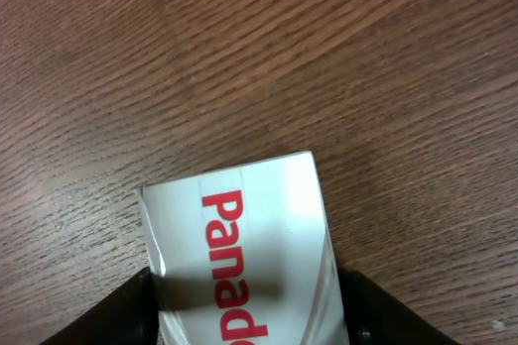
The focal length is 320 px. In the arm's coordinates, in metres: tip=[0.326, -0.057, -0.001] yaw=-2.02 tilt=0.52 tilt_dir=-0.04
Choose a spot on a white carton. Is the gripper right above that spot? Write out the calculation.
White carton: at (239, 244)
Going straight down, the gripper lands at: (257, 283)
Gap right in the image ≈ 0.001 m
Gap up in the image ≈ 0.015 m
Image right, in the arm's axes = (cos(yaw), sin(yaw)) = (cos(-2.02), sin(-2.02)) = (-0.434, -0.901)
Image up, in the arm's axes = (-sin(yaw), cos(yaw)) = (0.901, -0.434)
Move = gap right × image right + gap up × image up = 0.001 × (-0.434, -0.901) + 0.015 × (0.901, -0.434) = (0.013, -0.007) m
Goal = tip + move = (0.326, -0.057) + (0.013, -0.007) = (0.339, -0.064) m
Distance to move = √(0.013² + (-0.007)²) = 0.015 m
Lined up (within 0.02 m)? 0.015 < 0.02, so yes
